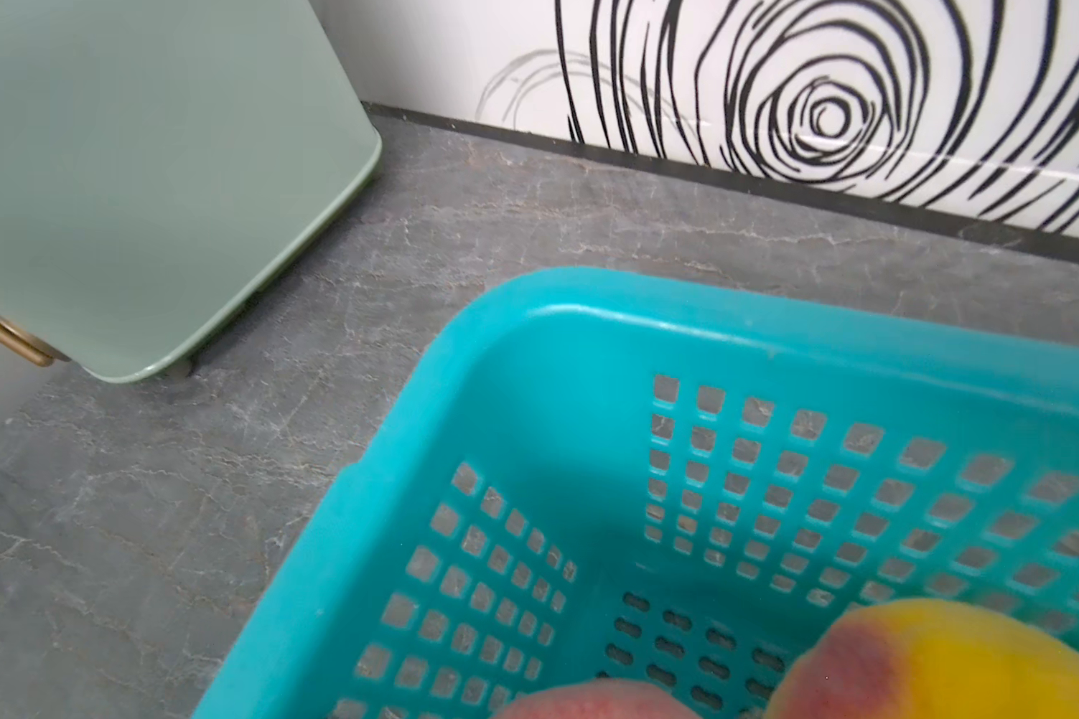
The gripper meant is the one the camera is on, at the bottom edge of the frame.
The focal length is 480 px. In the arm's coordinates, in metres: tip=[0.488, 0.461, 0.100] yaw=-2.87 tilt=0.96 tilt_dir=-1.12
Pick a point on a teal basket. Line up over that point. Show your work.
Teal basket: at (658, 470)
Spot straight below the gripper: (556, 691)
Error right in the picture ≈ 0.026 m
Error up in the picture ≈ 0.054 m
Picture right, in the arm's axes = (cos(yaw), sin(yaw)) = (cos(-2.87), sin(-2.87)) = (-0.963, -0.268)
Picture up, in the arm's axes = (-sin(yaw), cos(yaw)) = (0.268, -0.963)
Move = error right × picture right + error up × picture up = 0.026 × (-0.963, -0.268) + 0.054 × (0.268, -0.963) = (-0.011, -0.059) m
Target = tip + move = (0.488, 0.461) + (-0.011, -0.059) = (0.477, 0.402) m
Distance to move = √((-0.011)² + (-0.059)²) = 0.060 m
Lined up before the move (within 0.02 m)? 0.060 ≥ 0.02, so no
